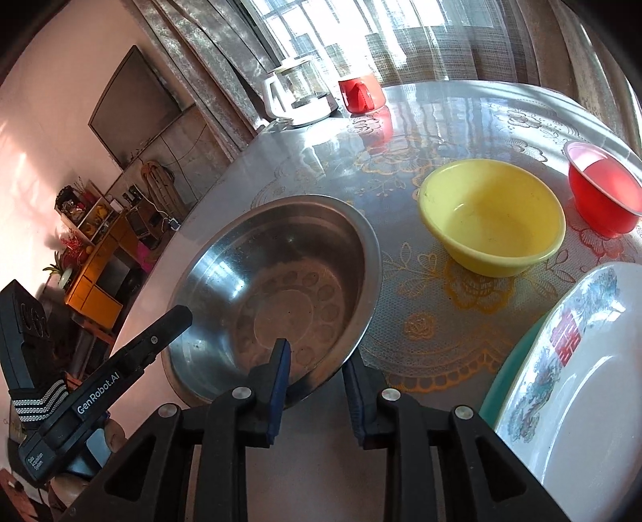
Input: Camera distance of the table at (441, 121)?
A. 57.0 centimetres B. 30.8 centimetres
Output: B
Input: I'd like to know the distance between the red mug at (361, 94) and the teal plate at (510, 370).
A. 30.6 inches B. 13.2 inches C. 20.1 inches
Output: C
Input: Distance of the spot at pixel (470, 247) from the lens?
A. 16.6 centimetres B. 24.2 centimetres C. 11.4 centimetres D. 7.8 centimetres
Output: A
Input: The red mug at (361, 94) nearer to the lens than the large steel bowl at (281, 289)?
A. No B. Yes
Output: A
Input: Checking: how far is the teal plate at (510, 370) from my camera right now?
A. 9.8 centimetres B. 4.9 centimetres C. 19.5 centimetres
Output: A
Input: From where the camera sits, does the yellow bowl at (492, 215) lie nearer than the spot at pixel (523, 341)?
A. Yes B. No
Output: B
